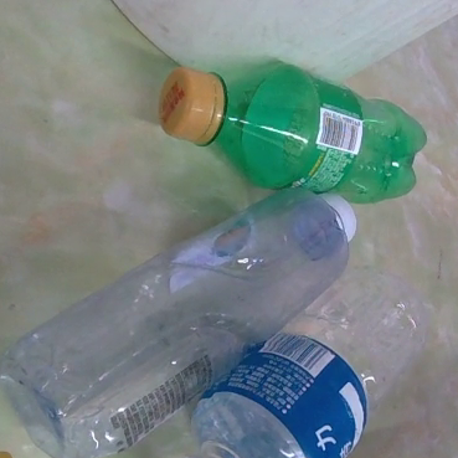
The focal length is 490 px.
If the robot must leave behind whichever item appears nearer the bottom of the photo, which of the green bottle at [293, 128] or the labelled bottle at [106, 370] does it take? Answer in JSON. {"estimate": "the green bottle"}
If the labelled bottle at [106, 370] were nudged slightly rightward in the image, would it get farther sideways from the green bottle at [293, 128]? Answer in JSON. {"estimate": "no"}
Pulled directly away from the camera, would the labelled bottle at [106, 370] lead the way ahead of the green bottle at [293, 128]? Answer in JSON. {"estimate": "no"}
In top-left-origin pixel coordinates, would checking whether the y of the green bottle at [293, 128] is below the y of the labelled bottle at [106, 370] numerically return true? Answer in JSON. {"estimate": "yes"}
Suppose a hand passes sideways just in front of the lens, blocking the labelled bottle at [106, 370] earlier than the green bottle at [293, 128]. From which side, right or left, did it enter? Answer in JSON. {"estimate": "left"}
